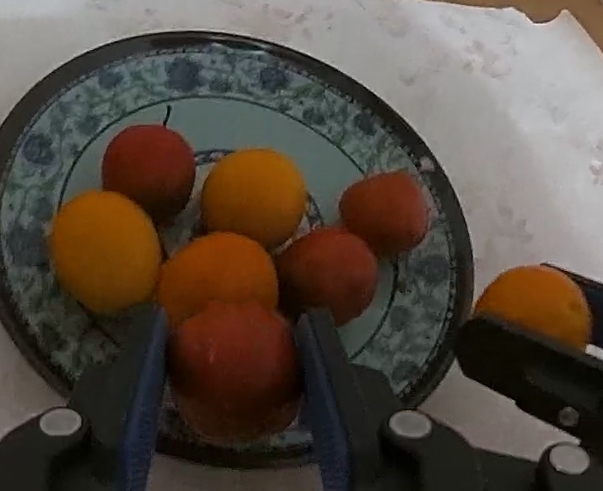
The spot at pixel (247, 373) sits 11.0 centimeters from the camera.
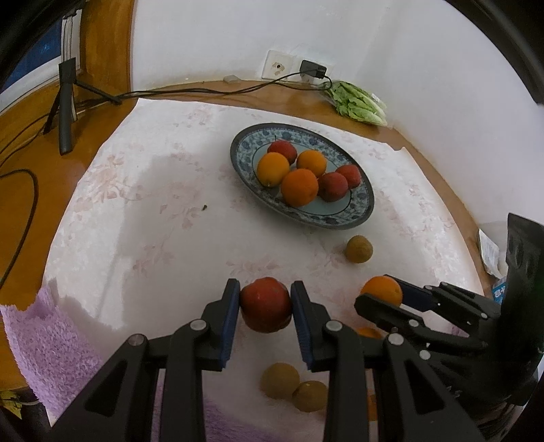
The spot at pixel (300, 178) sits 17.7 centimeters from the camera.
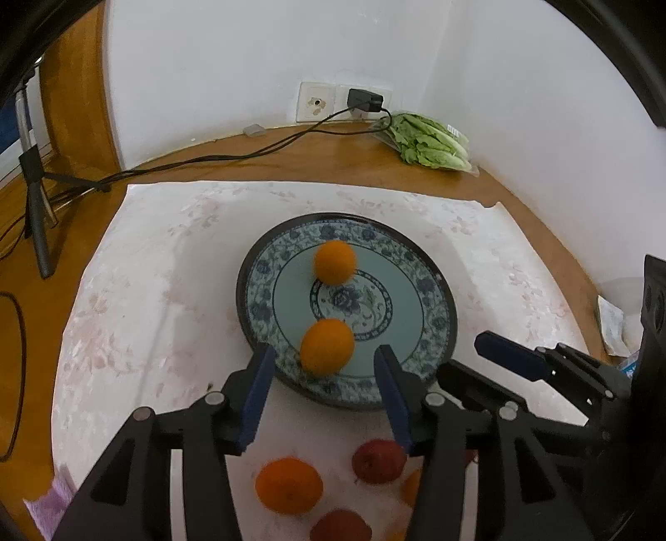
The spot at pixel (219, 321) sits 17.4 centimeters from the camera.
